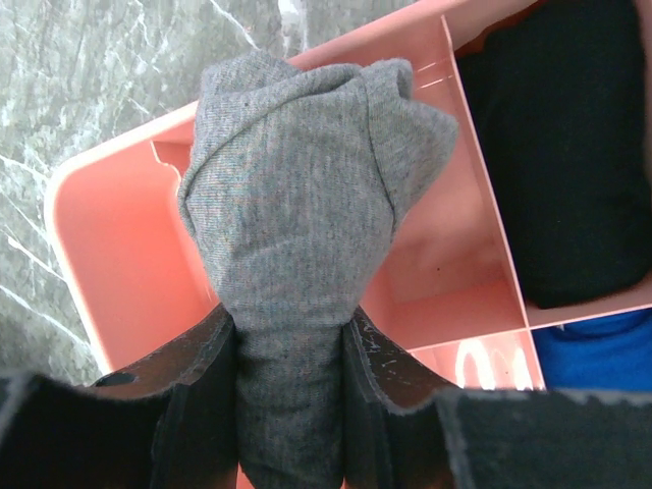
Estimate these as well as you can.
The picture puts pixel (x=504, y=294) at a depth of 0.201 m.
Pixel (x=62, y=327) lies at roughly 0.315 m from the camera.
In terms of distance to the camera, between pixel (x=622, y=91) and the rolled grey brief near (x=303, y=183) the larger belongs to pixel (x=622, y=91).
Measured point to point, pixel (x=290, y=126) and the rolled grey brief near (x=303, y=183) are 0.013 m apart.
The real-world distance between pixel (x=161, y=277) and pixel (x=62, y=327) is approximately 0.137 m.
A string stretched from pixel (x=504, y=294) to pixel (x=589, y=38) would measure 0.107 m.
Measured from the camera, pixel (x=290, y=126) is 0.097 m away.
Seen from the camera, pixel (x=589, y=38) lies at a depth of 0.144 m.
